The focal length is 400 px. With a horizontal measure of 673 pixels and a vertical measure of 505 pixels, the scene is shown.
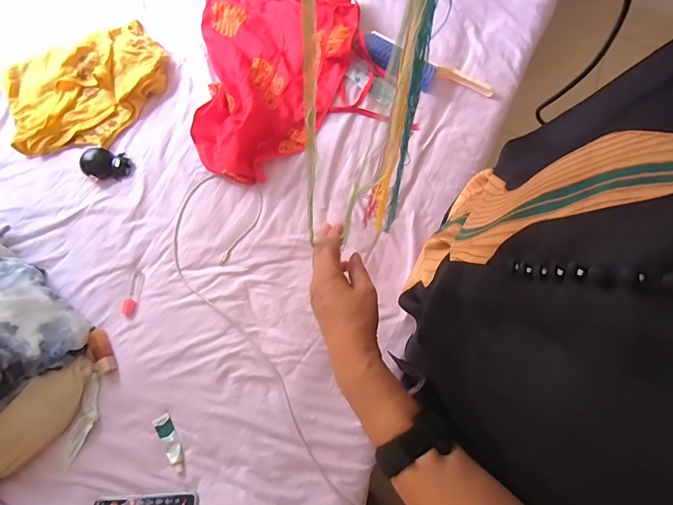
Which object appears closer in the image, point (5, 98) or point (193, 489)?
point (193, 489)

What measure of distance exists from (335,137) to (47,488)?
2.645 feet

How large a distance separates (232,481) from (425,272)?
520 mm

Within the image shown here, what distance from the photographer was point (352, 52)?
2.987 feet

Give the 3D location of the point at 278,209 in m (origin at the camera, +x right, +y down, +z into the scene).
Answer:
(-0.117, -0.088, 0.807)

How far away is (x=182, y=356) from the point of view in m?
0.733

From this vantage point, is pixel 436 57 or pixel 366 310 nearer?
pixel 366 310

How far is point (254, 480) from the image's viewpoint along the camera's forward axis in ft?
2.241

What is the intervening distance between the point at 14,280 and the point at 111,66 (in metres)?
0.485

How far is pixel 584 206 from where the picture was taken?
8.60 inches

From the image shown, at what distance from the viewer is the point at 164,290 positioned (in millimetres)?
769

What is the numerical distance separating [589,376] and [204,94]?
0.915m

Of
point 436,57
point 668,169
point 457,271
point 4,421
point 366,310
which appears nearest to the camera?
point 668,169

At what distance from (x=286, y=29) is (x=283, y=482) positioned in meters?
0.919

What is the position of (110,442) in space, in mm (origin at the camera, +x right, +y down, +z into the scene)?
(-383, 321, 703)

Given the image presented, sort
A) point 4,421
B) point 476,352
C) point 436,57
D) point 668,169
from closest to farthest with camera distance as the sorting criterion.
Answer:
point 668,169
point 476,352
point 4,421
point 436,57

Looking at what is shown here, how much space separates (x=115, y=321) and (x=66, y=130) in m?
0.433

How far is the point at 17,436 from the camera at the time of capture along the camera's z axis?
66.8 centimetres

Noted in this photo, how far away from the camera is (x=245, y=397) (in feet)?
2.350

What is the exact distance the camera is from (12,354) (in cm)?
65.3

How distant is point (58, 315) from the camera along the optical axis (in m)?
0.719

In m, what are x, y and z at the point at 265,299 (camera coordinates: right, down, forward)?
(-0.135, 0.089, 0.765)

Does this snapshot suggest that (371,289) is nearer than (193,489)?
Yes
